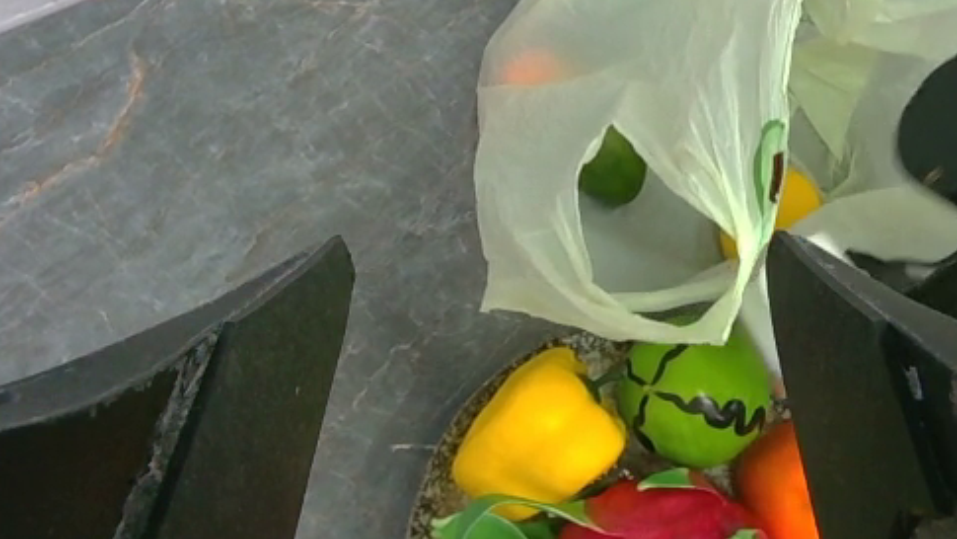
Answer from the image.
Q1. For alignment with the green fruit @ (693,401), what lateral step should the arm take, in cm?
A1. 6.8 cm to the right

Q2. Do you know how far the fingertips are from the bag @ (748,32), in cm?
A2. 18.9 cm

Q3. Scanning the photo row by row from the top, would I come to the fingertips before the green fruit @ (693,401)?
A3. yes

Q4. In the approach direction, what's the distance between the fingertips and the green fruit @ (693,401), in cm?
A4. 7.7 cm

